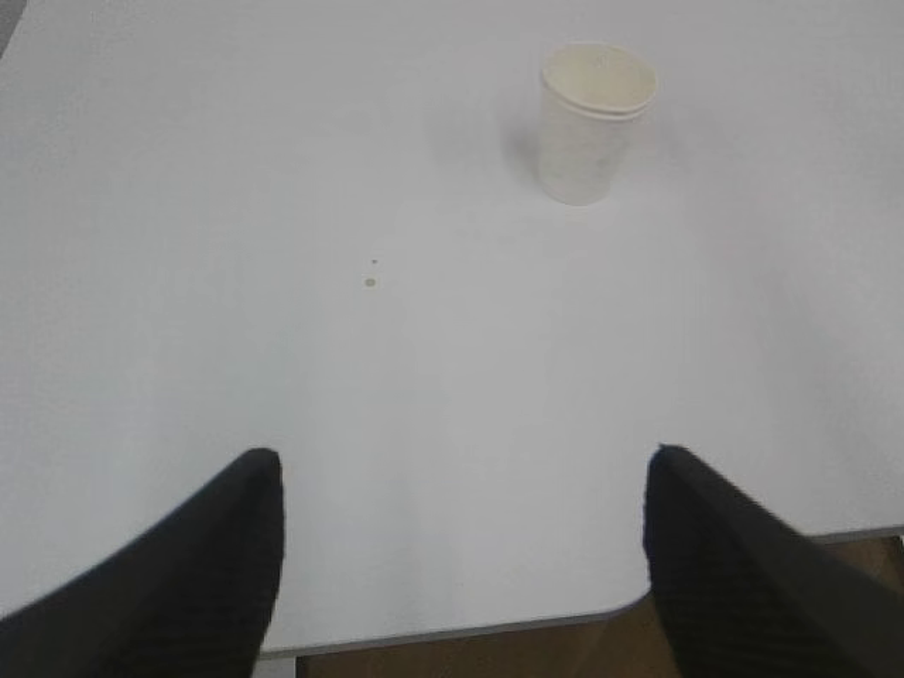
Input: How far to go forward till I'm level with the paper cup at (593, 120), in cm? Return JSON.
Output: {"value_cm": 34.4}
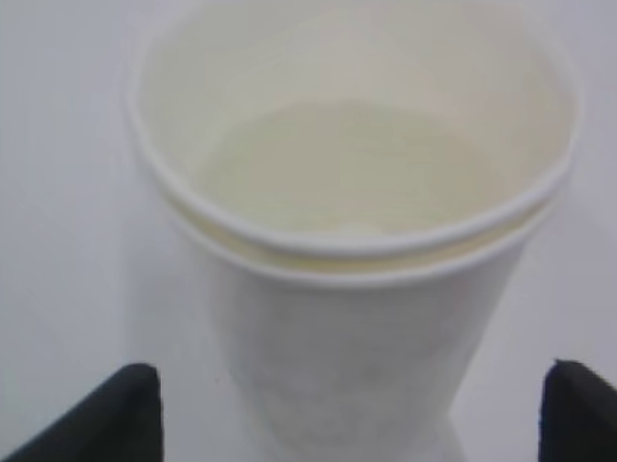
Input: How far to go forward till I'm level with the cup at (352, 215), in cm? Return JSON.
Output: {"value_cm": 5.9}
